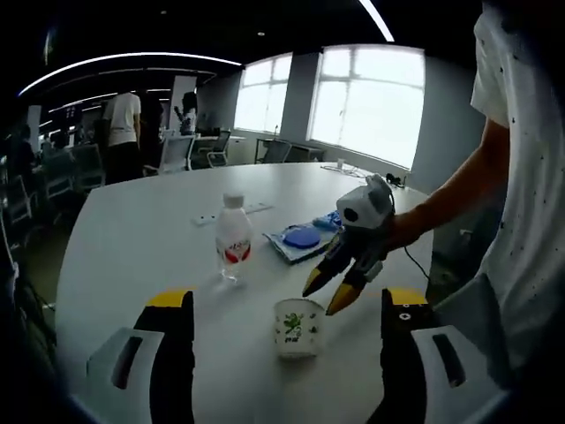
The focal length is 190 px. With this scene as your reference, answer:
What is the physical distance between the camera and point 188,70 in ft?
11.546

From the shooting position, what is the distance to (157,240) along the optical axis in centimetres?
38.3

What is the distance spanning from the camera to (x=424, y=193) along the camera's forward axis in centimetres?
188.6

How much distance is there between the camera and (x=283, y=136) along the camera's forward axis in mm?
3244

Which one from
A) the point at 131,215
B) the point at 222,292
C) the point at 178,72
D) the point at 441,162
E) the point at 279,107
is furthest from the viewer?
the point at 178,72

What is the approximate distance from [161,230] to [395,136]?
8.567 feet

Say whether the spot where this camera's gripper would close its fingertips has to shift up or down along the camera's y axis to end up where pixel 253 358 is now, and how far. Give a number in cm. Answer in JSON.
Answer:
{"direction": "down", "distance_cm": 15.7}

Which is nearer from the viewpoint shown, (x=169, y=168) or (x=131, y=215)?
(x=131, y=215)

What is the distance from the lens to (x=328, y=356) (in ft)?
0.697

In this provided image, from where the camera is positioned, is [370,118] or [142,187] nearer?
[142,187]

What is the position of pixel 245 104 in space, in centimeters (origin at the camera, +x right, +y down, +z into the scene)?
(-100.4, -255.3, 388.7)

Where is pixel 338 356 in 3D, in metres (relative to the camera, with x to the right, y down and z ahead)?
(0.078, 0.222, 0.212)

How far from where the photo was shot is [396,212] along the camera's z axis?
33.37 inches

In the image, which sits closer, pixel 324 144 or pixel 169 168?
pixel 169 168

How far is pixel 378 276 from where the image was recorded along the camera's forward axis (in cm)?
39.6

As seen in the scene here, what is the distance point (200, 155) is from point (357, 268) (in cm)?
319.8

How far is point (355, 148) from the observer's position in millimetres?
2495

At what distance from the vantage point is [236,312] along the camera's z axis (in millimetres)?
269

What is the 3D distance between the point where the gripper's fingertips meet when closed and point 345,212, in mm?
173

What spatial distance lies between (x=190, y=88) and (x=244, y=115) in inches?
100.69

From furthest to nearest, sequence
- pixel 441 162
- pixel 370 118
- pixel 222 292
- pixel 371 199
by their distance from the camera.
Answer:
pixel 370 118 → pixel 441 162 → pixel 222 292 → pixel 371 199

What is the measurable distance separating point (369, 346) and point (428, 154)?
93.63 inches

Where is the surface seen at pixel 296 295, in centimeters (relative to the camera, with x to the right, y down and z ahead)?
(1.6, 16.0, 32.7)

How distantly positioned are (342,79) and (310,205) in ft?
8.764

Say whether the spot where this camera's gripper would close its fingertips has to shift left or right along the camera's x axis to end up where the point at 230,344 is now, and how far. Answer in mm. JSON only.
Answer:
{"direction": "left", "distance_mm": 80}

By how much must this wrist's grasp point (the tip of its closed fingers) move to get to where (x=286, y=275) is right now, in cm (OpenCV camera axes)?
(0.0, 8.4, 25.0)

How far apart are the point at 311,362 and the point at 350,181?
4.069 feet
